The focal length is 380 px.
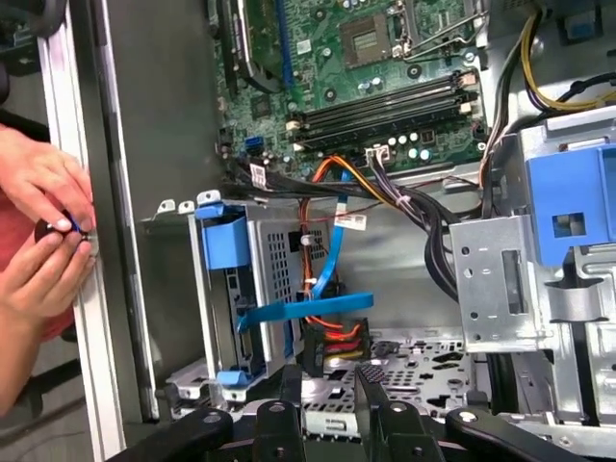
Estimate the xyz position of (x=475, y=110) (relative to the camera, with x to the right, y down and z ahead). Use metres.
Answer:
(0.135, -0.099, 0.302)

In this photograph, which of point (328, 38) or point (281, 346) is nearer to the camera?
point (281, 346)

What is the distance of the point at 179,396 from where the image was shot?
250 millimetres

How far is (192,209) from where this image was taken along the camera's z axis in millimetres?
239

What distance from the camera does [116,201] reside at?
9.78 inches

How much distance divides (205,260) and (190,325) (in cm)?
9.0

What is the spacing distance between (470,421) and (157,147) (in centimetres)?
27.2

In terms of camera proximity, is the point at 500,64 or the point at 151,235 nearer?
the point at 151,235

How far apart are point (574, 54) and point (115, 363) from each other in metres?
0.396

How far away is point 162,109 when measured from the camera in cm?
30.5

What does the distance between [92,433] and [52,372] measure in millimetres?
411

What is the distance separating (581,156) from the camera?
0.150 metres

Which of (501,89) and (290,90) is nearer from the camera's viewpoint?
(501,89)

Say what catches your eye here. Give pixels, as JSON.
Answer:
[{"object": "blue flat cable", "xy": [303, 310]}, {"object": "black cable plug", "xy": [314, 350]}]

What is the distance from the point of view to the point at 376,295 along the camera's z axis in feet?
1.176

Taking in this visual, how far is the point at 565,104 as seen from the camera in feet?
0.813

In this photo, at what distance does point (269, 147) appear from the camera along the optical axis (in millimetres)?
375

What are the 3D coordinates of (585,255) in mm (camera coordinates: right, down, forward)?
(118, 9, 159)
